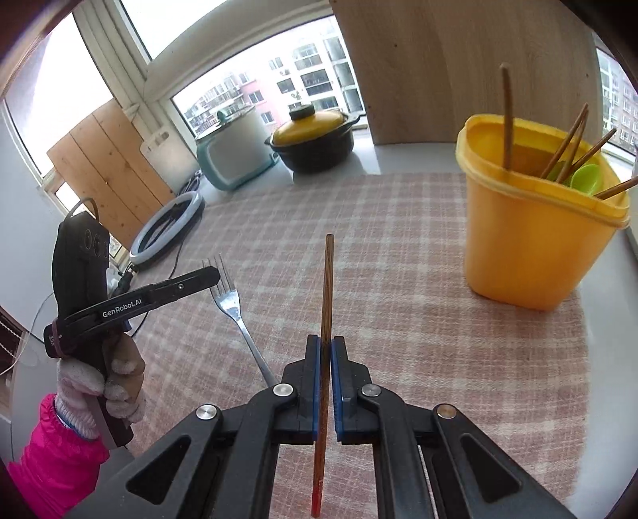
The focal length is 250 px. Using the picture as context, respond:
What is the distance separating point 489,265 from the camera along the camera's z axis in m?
0.167

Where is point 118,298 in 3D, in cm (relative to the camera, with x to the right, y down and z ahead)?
(-14.4, 1.4, 12.9)

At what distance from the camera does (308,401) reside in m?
0.078

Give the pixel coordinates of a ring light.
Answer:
[168, 228]

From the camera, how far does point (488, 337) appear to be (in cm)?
18.2

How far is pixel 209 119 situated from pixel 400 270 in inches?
30.50

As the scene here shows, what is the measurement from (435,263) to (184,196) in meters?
0.641

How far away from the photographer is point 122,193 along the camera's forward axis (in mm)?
502

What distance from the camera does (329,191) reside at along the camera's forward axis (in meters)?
0.388

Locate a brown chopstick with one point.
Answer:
(328, 288)

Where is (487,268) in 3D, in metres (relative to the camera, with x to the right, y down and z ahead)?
(0.139, -0.008, 0.172)

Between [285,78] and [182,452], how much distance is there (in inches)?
28.24

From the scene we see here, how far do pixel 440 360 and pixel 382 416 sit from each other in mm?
154

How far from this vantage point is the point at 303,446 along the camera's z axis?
0.182 meters

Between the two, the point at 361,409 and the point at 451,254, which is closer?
the point at 361,409

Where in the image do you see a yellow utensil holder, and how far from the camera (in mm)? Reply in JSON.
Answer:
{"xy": [530, 240], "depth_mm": 118}

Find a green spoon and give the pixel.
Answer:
[586, 180]

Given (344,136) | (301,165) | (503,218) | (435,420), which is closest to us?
(435,420)

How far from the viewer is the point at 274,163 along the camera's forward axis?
541 millimetres

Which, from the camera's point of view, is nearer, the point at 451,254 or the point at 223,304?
the point at 223,304

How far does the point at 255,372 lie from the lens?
0.795 feet
